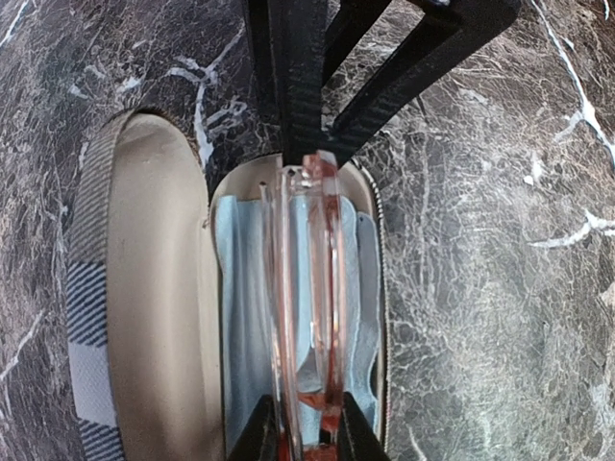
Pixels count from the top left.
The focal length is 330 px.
- pixel (59, 291) distance from viewpoint: 136 millimetres
- depth to pixel (202, 409): 102 millimetres
- pixel (295, 198) depth (from camera): 92 millimetres
- more distant: pixel (430, 315) or pixel (35, 137): pixel (35, 137)
- pixel (565, 275) distance to camera: 120 millimetres
- camera depth of pixel (91, 115): 153 millimetres
